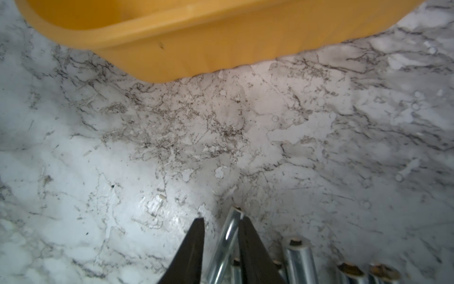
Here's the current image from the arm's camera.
With respect to the gripper tips, the lateral displacement of the box at (221, 49) is 1mm to the left.
The approach-axis offset between the TCP and the box at (221, 49) is 42mm.
In this camera frame, the fingers aim at the box at (221, 49) once they move up.
